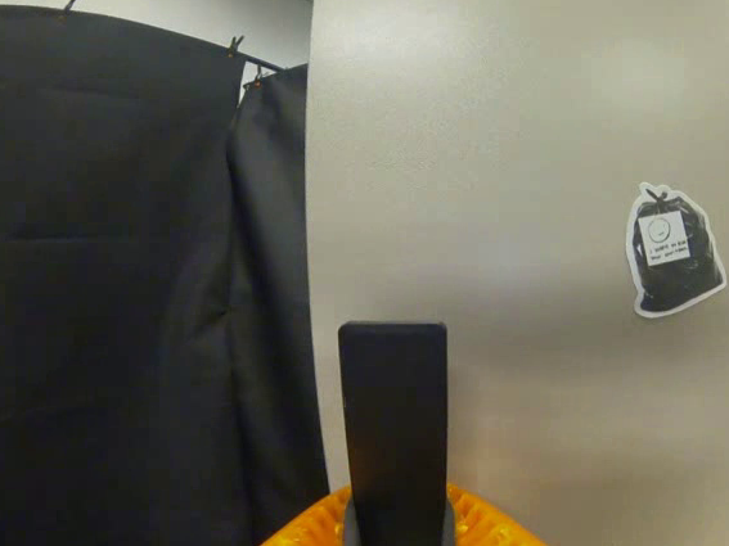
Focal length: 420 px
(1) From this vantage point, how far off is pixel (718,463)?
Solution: 0.117 m
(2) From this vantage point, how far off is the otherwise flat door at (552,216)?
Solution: 0.146 m
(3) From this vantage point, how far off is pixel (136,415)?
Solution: 0.513 m
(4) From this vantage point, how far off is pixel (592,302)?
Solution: 0.141 m
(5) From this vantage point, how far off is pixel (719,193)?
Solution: 0.121 m
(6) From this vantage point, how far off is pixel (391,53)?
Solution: 0.166 m
